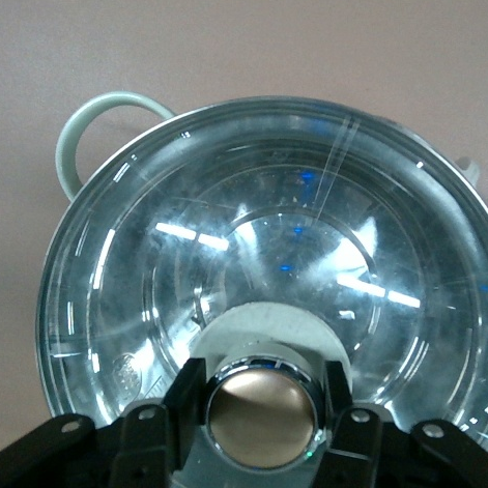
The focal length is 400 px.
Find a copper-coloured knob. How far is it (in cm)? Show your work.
Position in the image: (261, 413)
Edges: (225, 381), (299, 455)
Size in the image = √((299 - 225)² + (455 - 381)²) = 105 px
Physical size ≈ 3.5 cm
Distance from the camera = focal length · physical size / size in the image = 400 · 3.5 / 105 = 13.3 cm
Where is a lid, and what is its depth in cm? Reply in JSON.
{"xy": [287, 229], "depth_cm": 21.1}
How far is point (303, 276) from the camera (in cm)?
21.5
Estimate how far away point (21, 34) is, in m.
0.315
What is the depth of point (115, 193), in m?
0.189
